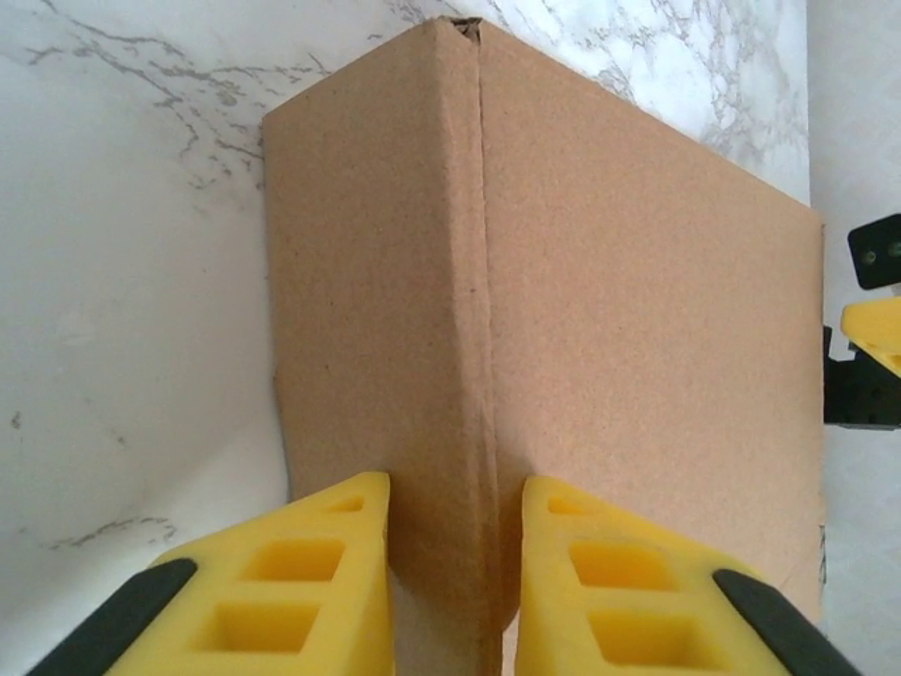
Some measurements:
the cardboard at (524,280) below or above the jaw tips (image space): above
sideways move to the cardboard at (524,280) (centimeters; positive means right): 1.1
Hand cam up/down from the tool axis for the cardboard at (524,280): up
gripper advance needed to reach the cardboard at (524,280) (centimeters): 1.4
